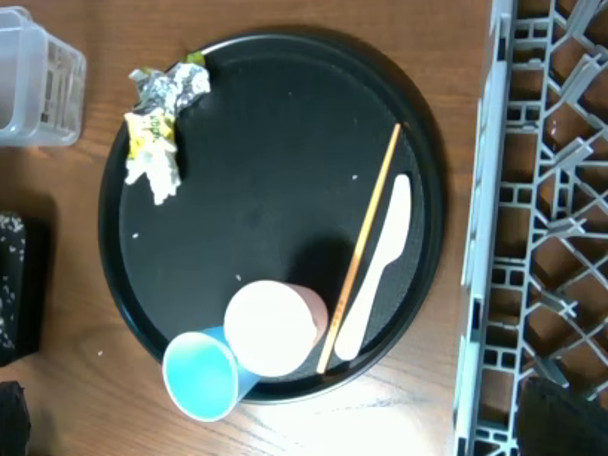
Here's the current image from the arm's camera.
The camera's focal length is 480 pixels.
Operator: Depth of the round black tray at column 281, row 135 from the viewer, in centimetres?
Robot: Around 47.7 cm.
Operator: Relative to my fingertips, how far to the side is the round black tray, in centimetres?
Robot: Right by 0.7 cm.
